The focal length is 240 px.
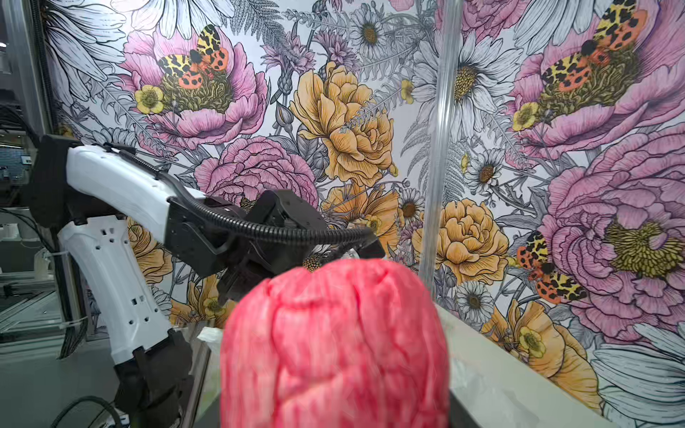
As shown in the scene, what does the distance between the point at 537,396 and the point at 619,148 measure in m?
0.463

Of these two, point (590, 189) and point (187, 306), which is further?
point (187, 306)

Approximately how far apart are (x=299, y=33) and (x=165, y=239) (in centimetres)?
62.2

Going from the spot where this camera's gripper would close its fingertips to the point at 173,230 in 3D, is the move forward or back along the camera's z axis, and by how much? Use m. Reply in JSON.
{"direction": "forward", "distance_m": 0.146}

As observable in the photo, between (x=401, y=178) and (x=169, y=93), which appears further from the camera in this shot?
(x=401, y=178)

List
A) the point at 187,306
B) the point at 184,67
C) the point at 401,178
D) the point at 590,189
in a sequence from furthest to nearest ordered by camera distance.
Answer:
the point at 401,178 > the point at 187,306 > the point at 184,67 > the point at 590,189

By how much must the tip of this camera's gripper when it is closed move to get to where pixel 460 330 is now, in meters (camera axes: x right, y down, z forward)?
(0.343, 0.224, 0.565)

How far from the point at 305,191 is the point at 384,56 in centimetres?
44.6

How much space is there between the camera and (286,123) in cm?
66.1

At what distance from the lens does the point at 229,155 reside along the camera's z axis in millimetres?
630

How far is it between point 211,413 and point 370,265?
0.054m

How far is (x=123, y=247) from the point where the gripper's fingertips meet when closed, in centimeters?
38.1

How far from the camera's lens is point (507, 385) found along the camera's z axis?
492 mm

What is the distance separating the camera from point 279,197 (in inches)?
8.90

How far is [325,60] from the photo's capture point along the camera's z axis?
0.664 metres

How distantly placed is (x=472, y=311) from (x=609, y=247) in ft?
1.196

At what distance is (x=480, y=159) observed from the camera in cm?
70.1

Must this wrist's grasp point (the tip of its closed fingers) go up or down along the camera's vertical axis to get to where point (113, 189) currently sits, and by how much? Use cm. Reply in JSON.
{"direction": "up", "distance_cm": 8.7}

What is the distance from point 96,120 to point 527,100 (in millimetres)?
998

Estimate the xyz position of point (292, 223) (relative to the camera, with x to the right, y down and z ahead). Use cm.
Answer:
(-4.0, 0.0, 21.8)

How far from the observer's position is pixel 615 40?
1.454 feet

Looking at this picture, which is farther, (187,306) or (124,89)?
(187,306)

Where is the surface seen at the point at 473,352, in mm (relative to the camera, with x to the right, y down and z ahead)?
(330, 289, 575)

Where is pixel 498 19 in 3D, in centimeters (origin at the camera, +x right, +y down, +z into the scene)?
(43.7, -51.1, 64.3)

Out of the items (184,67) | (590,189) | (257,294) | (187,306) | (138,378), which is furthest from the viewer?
(187,306)

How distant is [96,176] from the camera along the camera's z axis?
0.268 metres

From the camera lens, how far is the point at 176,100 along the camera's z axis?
571 mm
